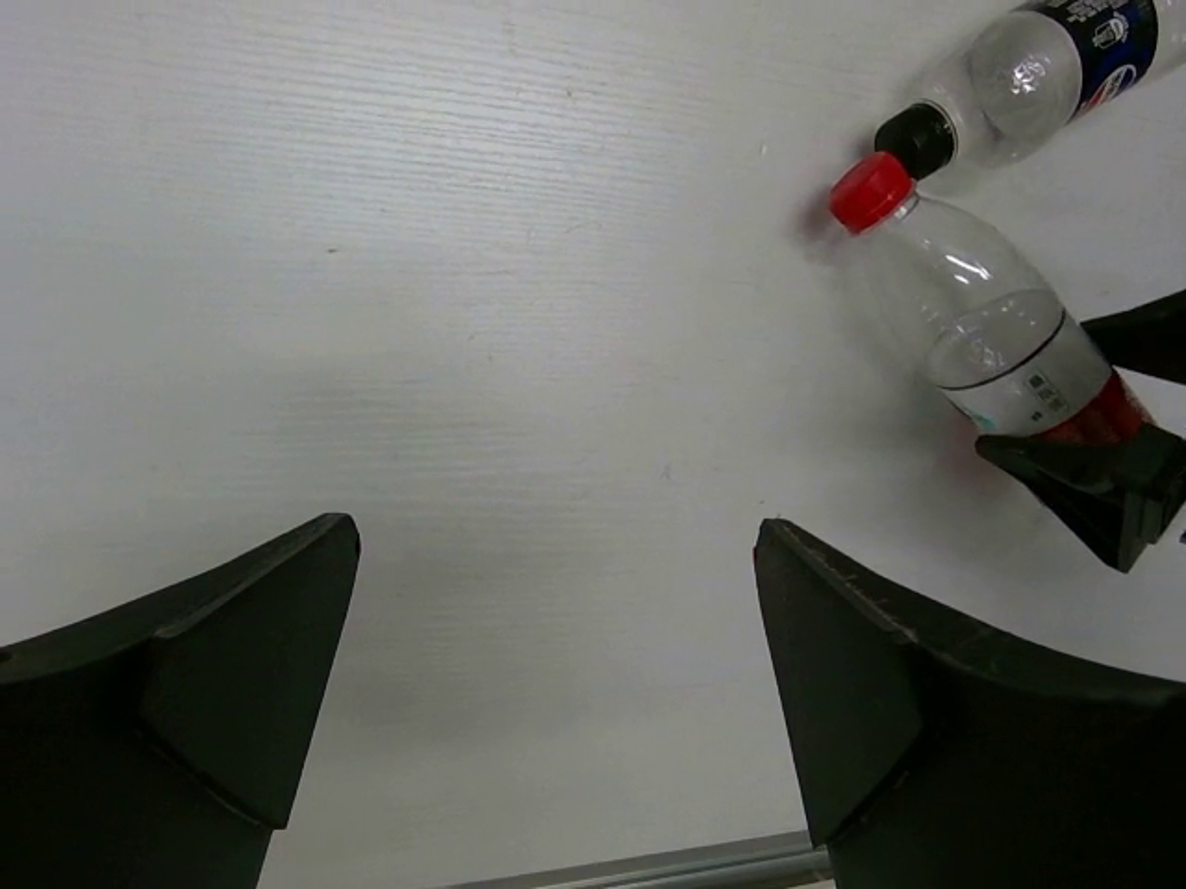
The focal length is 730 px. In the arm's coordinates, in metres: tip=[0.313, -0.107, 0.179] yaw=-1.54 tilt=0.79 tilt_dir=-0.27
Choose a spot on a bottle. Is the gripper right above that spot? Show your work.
Bottle: at (973, 313)
Spot straight below the gripper: (456, 437)
Gap right in the image ≈ 0.217 m
Gap up in the image ≈ 0.053 m
Image right, in the arm's axes = (cos(yaw), sin(yaw)) = (cos(-1.54), sin(-1.54)) = (0.031, -1.000)
Image up, in the arm's axes = (-sin(yaw), cos(yaw)) = (1.000, 0.031)
Move = gap right × image right + gap up × image up = 0.217 × (0.031, -1.000) + 0.053 × (1.000, 0.031) = (0.060, -0.215) m
Goal = tip + move = (0.313, -0.107) + (0.060, -0.215) = (0.373, -0.322) m
Distance to move = √(0.060² + (-0.215)²) = 0.223 m
Lined up (within 0.02 m)? 0.223 ≥ 0.02, so no
